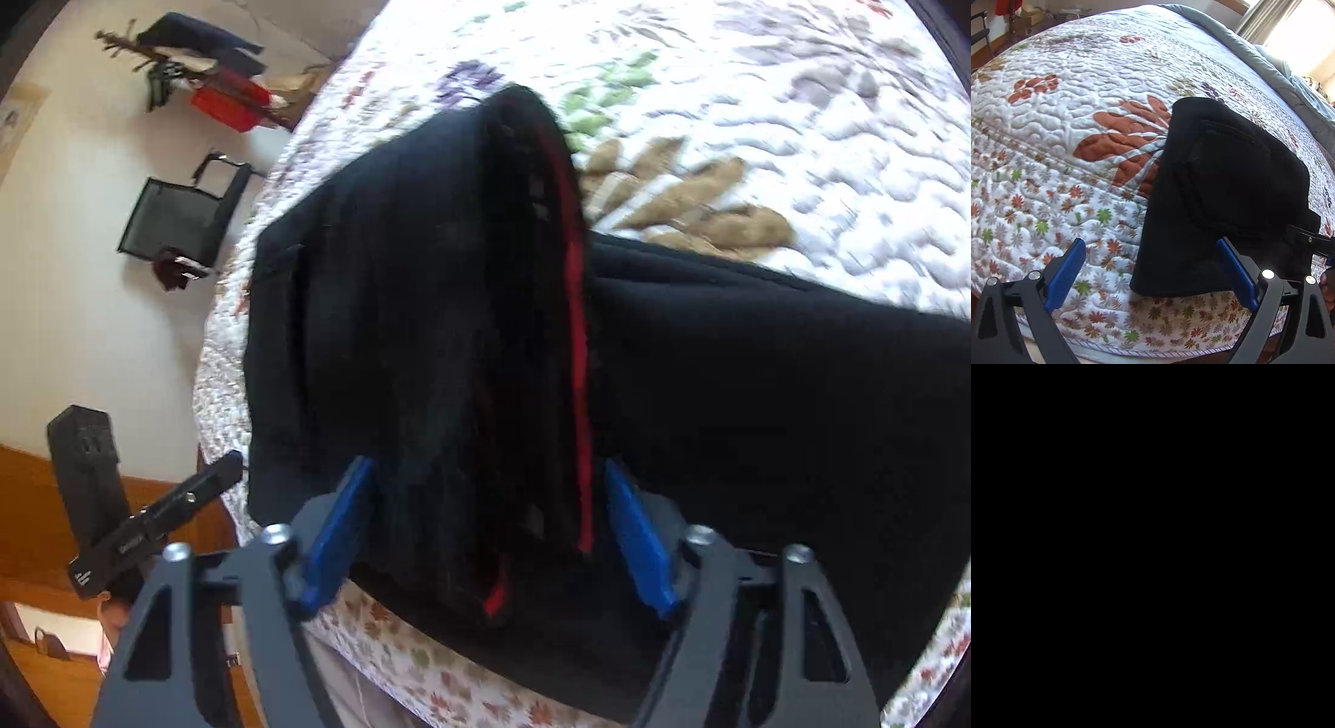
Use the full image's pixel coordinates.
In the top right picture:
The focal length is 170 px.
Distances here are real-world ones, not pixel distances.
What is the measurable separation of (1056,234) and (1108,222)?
0.048 metres

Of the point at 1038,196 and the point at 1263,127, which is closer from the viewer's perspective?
the point at 1038,196

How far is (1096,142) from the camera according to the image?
168 millimetres

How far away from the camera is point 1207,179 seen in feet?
0.463

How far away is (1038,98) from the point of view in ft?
0.534

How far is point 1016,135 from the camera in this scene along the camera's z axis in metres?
0.140

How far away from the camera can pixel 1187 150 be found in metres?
0.143

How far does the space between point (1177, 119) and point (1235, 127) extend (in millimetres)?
58

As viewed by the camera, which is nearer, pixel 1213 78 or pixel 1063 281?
pixel 1063 281

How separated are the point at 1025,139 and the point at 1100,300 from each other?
173 millimetres

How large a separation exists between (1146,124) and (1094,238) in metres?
0.140

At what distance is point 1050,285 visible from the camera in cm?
5.8

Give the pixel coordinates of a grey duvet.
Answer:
(1305, 92)

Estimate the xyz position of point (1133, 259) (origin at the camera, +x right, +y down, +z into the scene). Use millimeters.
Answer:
(-17, 68, 139)

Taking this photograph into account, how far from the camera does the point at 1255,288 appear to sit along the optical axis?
0.060 m

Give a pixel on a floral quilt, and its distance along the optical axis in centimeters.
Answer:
(1052, 134), 15.4 centimeters

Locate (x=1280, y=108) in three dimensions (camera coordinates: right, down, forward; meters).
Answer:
(0.554, -0.328, 0.548)

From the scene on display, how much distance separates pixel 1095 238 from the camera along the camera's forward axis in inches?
5.32

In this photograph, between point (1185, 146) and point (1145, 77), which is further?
point (1145, 77)
